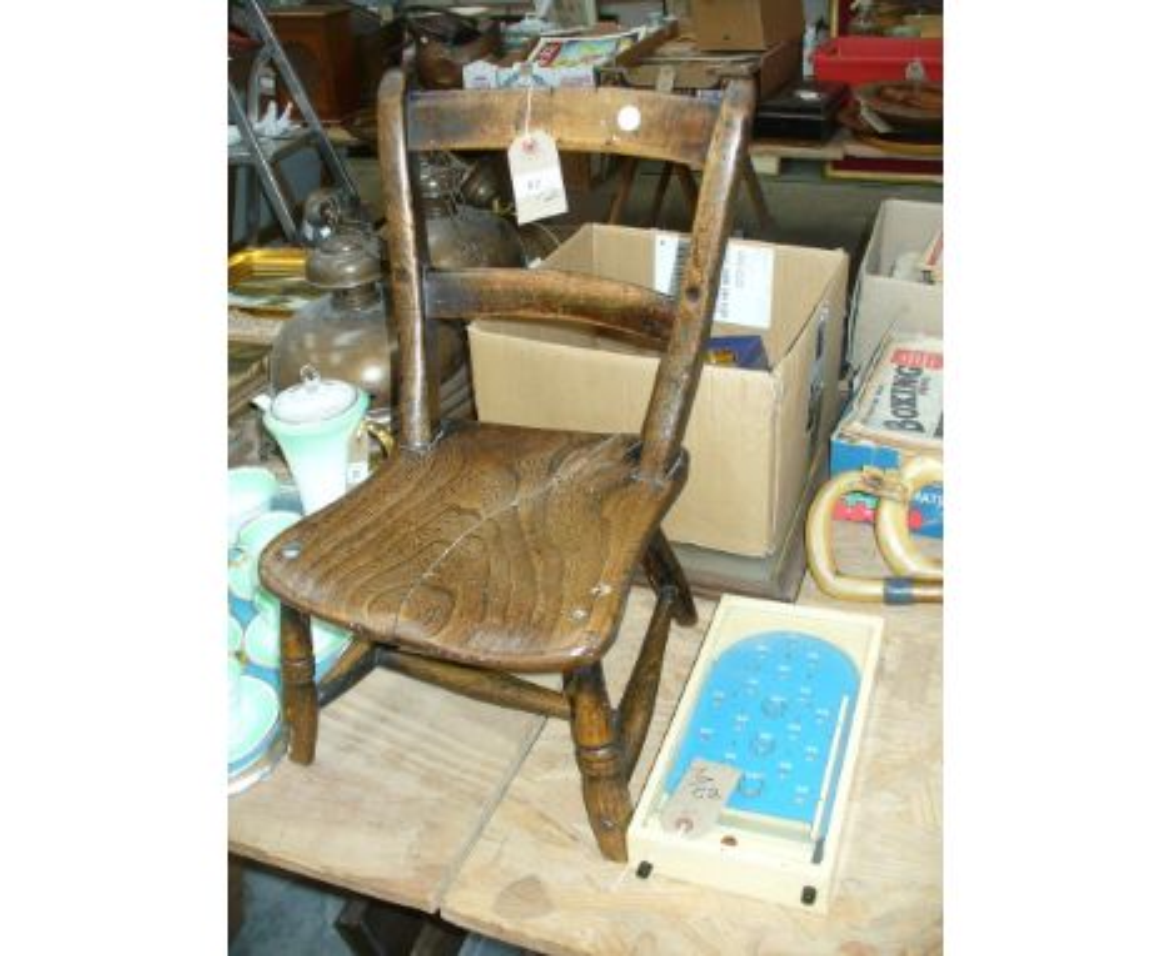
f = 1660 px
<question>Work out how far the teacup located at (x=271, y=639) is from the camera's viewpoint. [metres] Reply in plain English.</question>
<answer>The camera depth at the teacup located at (x=271, y=639) is 1.49 m.</answer>
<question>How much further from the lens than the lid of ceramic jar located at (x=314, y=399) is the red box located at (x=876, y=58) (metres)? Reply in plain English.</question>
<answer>Compared with the lid of ceramic jar located at (x=314, y=399), the red box located at (x=876, y=58) is farther from the lens by 1.72 m.</answer>
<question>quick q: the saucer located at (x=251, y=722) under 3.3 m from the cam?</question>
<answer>yes</answer>
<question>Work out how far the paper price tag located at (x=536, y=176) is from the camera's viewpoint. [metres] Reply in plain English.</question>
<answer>The depth of the paper price tag located at (x=536, y=176) is 1.44 m.</answer>
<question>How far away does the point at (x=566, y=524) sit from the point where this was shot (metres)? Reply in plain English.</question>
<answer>The point at (x=566, y=524) lies at roughly 1.36 m from the camera.</answer>
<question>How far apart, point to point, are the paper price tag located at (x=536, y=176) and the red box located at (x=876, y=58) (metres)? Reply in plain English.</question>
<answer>The distance separating the paper price tag located at (x=536, y=176) and the red box located at (x=876, y=58) is roughly 1.96 m.</answer>
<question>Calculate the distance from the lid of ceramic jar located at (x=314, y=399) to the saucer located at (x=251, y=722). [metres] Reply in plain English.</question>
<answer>From the lid of ceramic jar located at (x=314, y=399) to the saucer located at (x=251, y=722) it is 0.29 m.</answer>
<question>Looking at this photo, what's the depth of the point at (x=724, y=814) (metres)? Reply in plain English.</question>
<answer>The distance from the camera to the point at (x=724, y=814) is 1.29 m.</answer>
